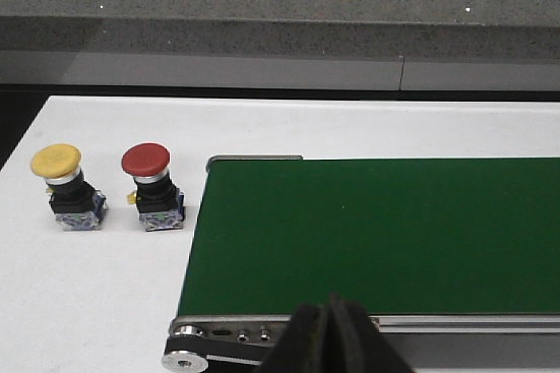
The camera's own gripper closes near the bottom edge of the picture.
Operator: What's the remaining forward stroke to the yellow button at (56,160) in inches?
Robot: 12 inches in the pointing direction.
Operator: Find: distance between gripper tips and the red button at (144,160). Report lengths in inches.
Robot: 13 inches from the fingertips.
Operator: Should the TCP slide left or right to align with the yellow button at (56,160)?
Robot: It's left for the yellow button at (56,160).
